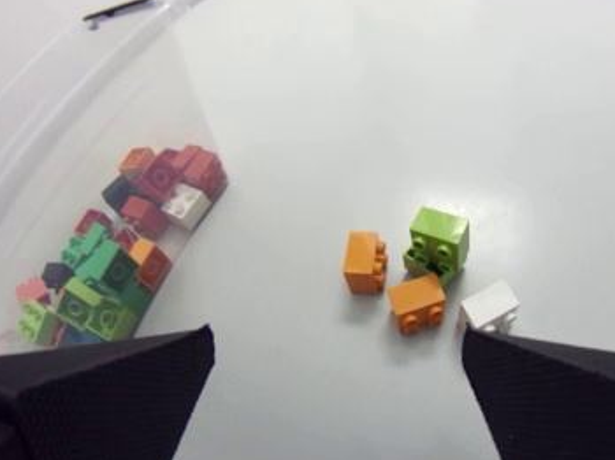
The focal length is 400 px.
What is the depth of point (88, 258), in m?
0.233
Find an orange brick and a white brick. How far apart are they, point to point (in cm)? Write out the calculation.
Orange brick: at (362, 260), depth ≈ 25.2 cm
White brick: at (491, 308), depth ≈ 21.8 cm
Gap in the image plane ≈ 7.8 cm
Depth gap = 25.2 − 21.8 = 3.4 cm
Total distance = √(gap in the image plane² + depth gap²) = √(7.8² + 3.4²) = 8.5 cm
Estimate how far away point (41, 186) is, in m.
0.181
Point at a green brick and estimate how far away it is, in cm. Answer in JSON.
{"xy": [440, 241], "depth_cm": 22.4}
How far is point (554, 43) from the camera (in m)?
0.396
